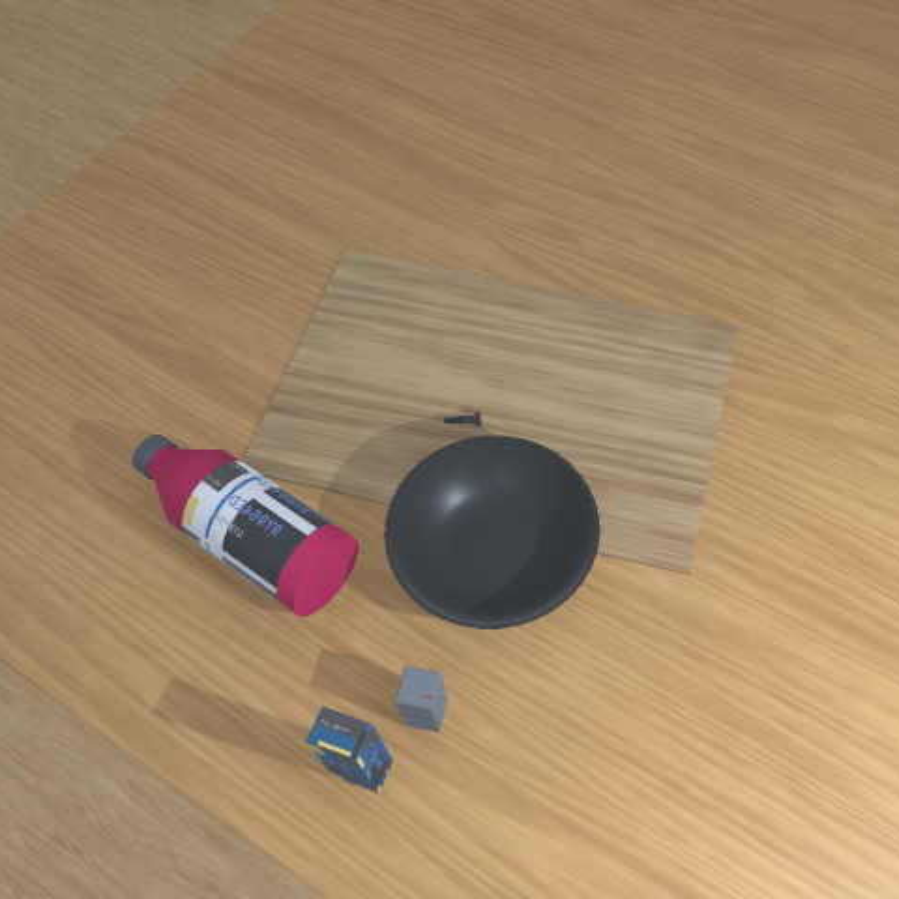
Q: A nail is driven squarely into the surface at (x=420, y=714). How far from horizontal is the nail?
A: Approximately 1°
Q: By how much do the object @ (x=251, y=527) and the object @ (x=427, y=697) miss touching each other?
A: Approximately 8.7 centimetres
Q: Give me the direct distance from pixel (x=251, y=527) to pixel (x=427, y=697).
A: Approximately 16.2 centimetres
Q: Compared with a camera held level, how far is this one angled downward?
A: Approximately 58°
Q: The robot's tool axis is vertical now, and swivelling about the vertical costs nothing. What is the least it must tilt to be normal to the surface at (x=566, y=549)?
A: Approximately 44°
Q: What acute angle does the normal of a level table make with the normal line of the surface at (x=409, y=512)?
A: Approximately 59°
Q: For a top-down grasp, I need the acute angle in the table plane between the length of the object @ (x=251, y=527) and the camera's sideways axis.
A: Approximately 38°
